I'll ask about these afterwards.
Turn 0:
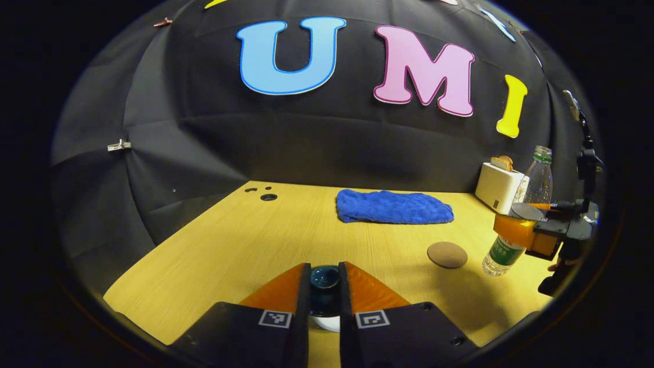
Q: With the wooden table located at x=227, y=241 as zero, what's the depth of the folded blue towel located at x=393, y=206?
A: by 154 millimetres
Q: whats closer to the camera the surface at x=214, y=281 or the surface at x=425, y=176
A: The surface at x=214, y=281, it seems.
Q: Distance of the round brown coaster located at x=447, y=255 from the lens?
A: Looks like 296 millimetres.
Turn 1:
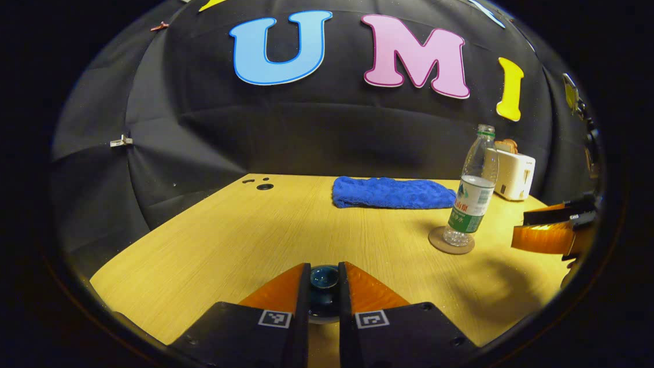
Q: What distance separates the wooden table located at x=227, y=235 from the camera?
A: The wooden table located at x=227, y=235 sits about 301 millimetres away.
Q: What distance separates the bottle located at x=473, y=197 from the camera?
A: 217 millimetres from the camera.
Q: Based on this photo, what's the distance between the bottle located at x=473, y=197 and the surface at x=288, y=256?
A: Best guess: 306 millimetres.
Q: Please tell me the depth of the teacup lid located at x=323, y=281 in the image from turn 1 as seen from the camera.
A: About 118 millimetres from the camera.
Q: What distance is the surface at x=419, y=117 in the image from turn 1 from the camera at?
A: Close to 478 millimetres.
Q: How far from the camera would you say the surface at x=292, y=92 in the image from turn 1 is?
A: The camera is 473 millimetres from the surface at x=292, y=92 in the image from turn 1.
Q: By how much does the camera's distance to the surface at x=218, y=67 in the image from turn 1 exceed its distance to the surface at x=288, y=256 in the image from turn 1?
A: The surface at x=218, y=67 in the image from turn 1 is farther by 153 millimetres.
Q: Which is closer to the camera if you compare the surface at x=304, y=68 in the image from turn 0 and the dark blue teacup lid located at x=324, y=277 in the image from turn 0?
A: The dark blue teacup lid located at x=324, y=277 in the image from turn 0 is closest.
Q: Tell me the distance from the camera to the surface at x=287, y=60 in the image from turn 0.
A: About 404 millimetres.
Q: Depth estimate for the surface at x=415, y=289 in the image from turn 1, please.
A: Depth: 181 millimetres.
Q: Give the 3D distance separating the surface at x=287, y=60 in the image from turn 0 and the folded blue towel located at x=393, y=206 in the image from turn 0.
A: Best guess: 565 millimetres.
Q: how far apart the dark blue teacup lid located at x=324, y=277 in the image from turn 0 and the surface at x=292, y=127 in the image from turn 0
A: approx 503 millimetres
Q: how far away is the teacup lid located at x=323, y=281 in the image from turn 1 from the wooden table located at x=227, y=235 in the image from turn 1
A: Somewhere around 262 millimetres.
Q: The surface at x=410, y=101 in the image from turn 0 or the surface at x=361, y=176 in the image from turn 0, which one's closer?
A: It's the surface at x=410, y=101 in the image from turn 0.
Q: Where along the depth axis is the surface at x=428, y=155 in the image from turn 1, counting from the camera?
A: It's roughly 542 millimetres from the lens.
